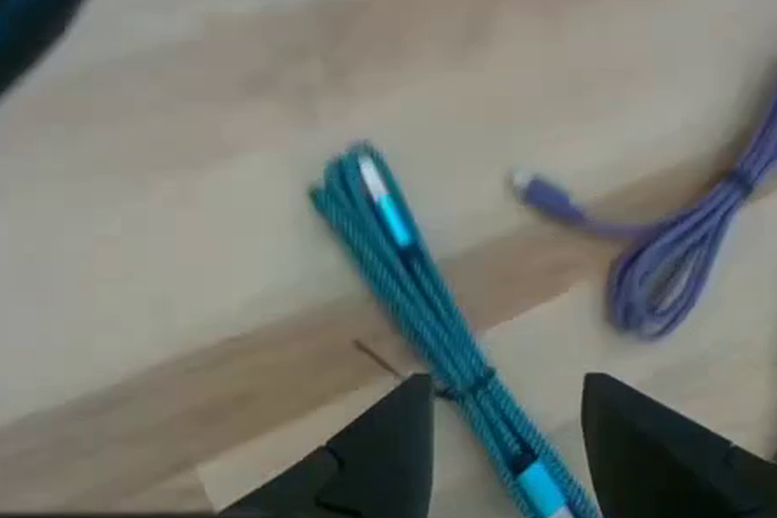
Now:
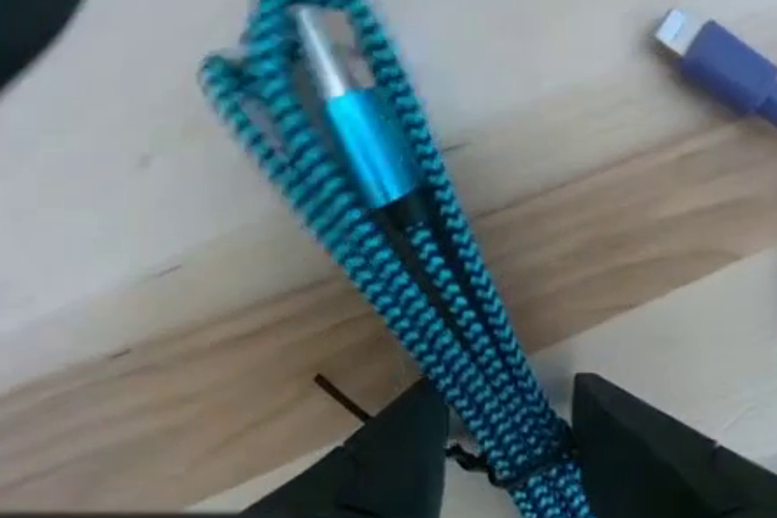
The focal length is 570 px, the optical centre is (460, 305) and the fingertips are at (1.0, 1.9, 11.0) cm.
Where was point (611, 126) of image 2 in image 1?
[492, 223]
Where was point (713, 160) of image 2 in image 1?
[542, 241]
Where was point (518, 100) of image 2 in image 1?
[448, 211]
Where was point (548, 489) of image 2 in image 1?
[487, 398]
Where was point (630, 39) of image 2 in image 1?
[500, 182]
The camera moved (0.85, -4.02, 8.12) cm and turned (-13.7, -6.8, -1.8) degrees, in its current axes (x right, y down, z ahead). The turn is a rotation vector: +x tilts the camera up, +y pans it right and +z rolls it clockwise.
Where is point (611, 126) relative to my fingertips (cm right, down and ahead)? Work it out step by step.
Same point in image 1: (492, 223)
Lens distortion: small
Corrected for the turn = (492, 223) rotated by (13.7, 6.8, 1.8) degrees = (571, 76)
Disparity in y = 76 − 126 = -50 px
Pixels from centre = 76 − 305 = -229 px
Depth = (focal length × move down − pixels from centre × move ahead) ÷ disparity = (570 × (-4.02) − (-229) × 8.12) ÷ (-50) = (-2291.4 − (-1859.48)) ÷ (-50) = -431.92 ÷ (-50) = 8.6 cm
Right of the camera = (x − centre x) × depth ÷ focal length = (611 − 460) × 8.6 ÷ 570 = 2.3 cm
Down from the camera = (y − centre y) × depth ÷ focal length = (126 − 305) × 8.6 ÷ 570 = -2.7 cm
From the fingertips = (right, down, depth) − fingertips = (2.3, -2.7, 8.6) − (1.0, 1.9, 11.0) = (1.3, -4.6, -2.4) cm
Between the fingers? no
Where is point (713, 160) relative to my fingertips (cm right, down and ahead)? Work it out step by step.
Same point in image 1: (542, 241)
Lens distortion: small
Corrected for the turn = (542, 241) rotated by (13.7, 6.8, 1.8) degrees = (624, 97)
Disparity in x = 624 − 713 = -89 px
Pixels from centre = 624 − 460 = 164 px
Depth = (focal length × move right − pixels from centre × move ahead) ÷ disparity = (570 × 0.85 − 164 × 8.12) ÷ (-89) = (484.5 − 1331.68) ÷ (-89) = -847.18 ÷ (-89) = 9.5 cm
Right of the camera = (x − centre x) × depth ÷ focal length = (713 − 460) × 9.5 ÷ 570 = 4.2 cm
Down from the camera = (y − centre y) × depth ÷ focal length = (160 − 305) × 9.5 ÷ 570 = -2.4 cm
From the fingertips = (right, down, depth) − fingertips = (4.2, -2.4, 9.5) − (1.0, 1.9, 11.0) = (3.2, -4.3, -1.5) cm
Between the fingers? no
